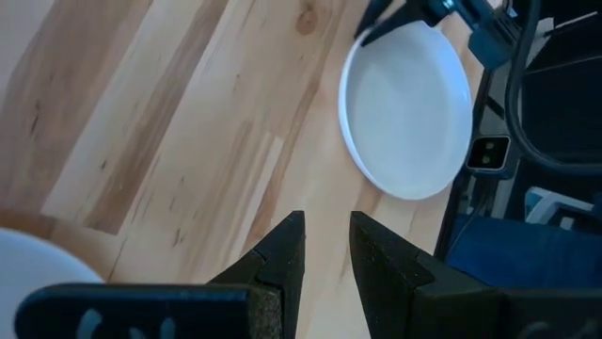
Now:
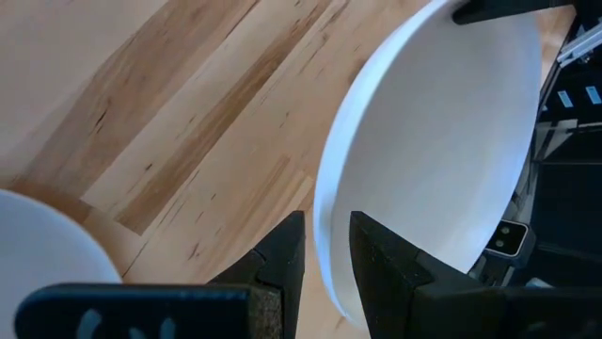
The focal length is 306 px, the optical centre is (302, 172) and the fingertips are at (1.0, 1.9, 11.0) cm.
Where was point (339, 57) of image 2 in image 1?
[280, 3]
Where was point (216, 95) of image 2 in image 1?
[157, 71]
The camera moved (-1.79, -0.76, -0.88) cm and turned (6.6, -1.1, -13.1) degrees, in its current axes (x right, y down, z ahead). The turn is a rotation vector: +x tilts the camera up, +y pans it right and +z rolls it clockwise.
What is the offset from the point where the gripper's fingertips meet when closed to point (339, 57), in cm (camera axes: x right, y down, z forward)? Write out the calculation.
In image 1: (280, 3)
Lens distortion: small
With the camera's turn undone = (280, 3) rotated by (-6.6, 1.1, 13.1) degrees = (320, 46)
Disparity in x = 320 − 339 = -19 px
Pixels from centre = 320 − 302 = 18 px
Depth = (focal length × move right − pixels from centre × move ahead) / disparity = (306 × (-1.79) − 18 × (-0.88)) / (-19) = (-547.74 − (-15.84)) / (-19) = -531.9 / (-19) = 28.0 cm
Right of the camera = (x − centre x) × depth / focal length = (339 − 302) × 28.0 / 306 = 3.4 cm
Down from the camera = (y − centre y) × depth / focal length = (57 − 172) × 28.0 / 306 = -10.5 cm
From the fingertips = (right, down, depth) − fingertips = (3.4, -10.5, 28.0) − (1.0, 1.9, 11.0) = (2.4, -12.4, 17.0) cm
If I closed now, would that point be between the fingertips? no
